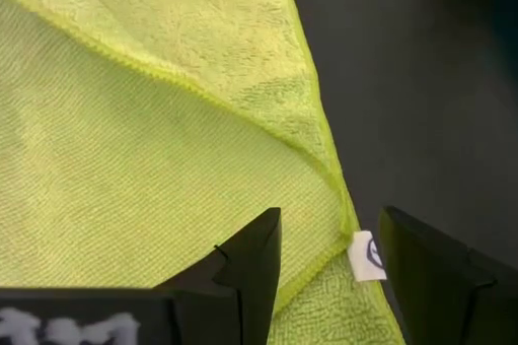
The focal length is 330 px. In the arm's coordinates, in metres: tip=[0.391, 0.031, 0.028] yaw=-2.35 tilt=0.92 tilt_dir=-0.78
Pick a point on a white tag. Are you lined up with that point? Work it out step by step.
White tag: at (364, 258)
Going straight down, the gripper lands at: (324, 249)
Error right in the image ≈ 0.017 m
Error up in the image ≈ -0.003 m
Image right, in the arm's axes = (cos(yaw), sin(yaw)) = (cos(-2.35), sin(-2.35)) = (-0.703, -0.711)
Image up, in the arm's axes = (-sin(yaw), cos(yaw)) = (0.711, -0.703)
Move = error right × image right + error up × image up = 0.017 × (-0.703, -0.711) + (-0.003) × (0.711, -0.703) = (-0.014, -0.010) m
New position = tip + move = (0.391, 0.031) + (-0.014, -0.010) = (0.377, 0.021) m
Length of the move = √((-0.014)² + (-0.010)²) = 0.017 m
Lined up (within 0.02 m)? 0.017 < 0.02, so yes
